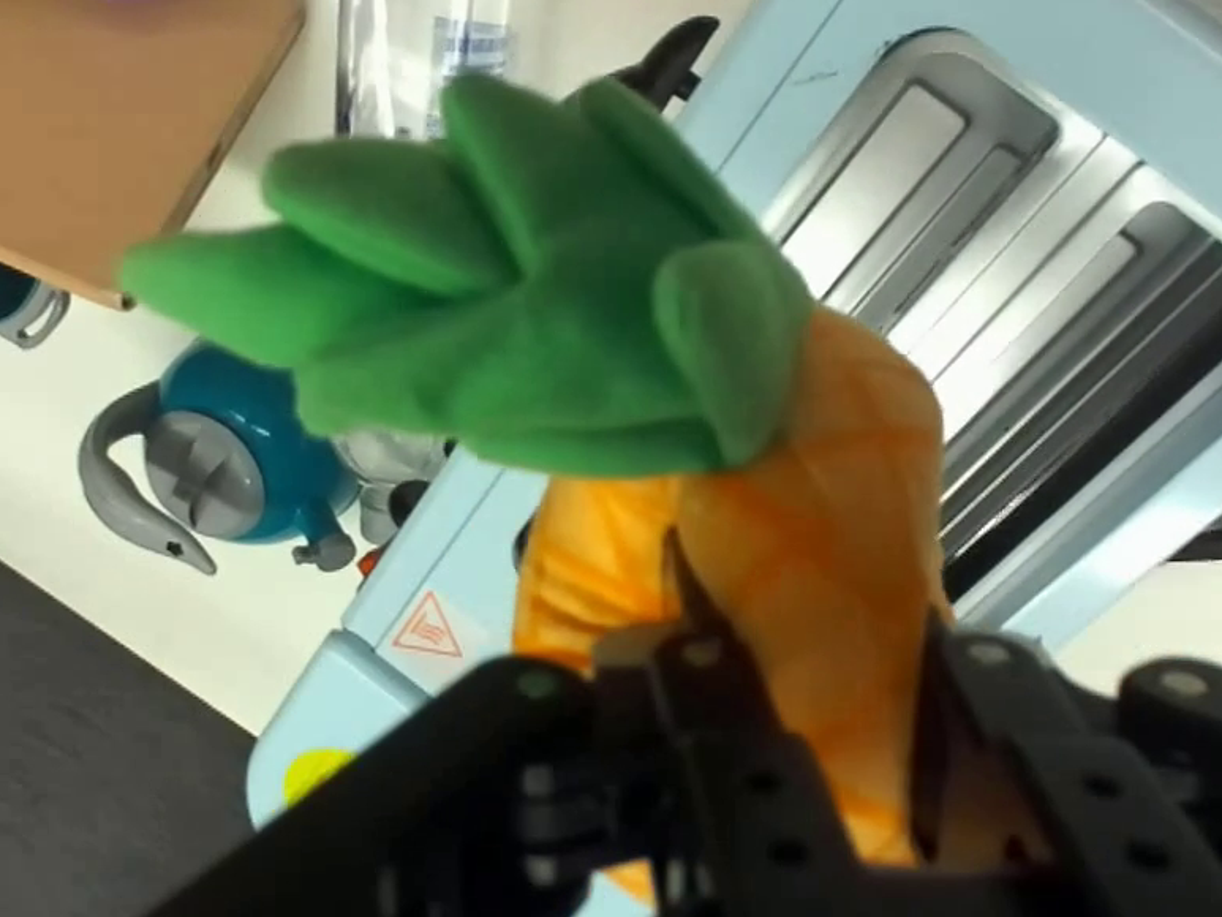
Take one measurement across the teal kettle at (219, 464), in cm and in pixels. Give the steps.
True size ≈ 13.0 cm
Opposite edges: (98, 417), (341, 511)
Size in the image = sqrt((341 - 98)^2 + (511 - 417)^2) = 261 px
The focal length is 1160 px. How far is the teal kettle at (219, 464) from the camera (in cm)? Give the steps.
Distance = focal length * true size / size in the image = 1160 * 13.0 / 261 = 57.8 cm
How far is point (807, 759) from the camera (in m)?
0.10
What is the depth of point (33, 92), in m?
0.53
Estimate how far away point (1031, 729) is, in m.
0.11
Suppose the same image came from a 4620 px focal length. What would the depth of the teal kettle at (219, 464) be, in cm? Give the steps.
Distance = focal length * true size / size in the image = 4620 * 13.0 / 261 = 230.1 cm
